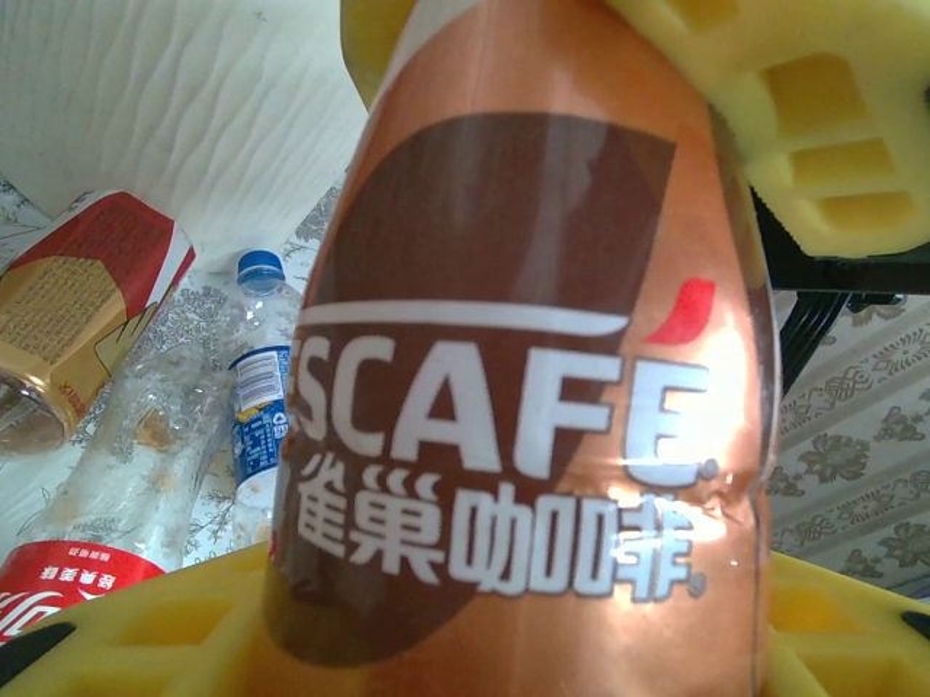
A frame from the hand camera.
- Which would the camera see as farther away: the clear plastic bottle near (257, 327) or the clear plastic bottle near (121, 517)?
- Looks like the clear plastic bottle near (257, 327).
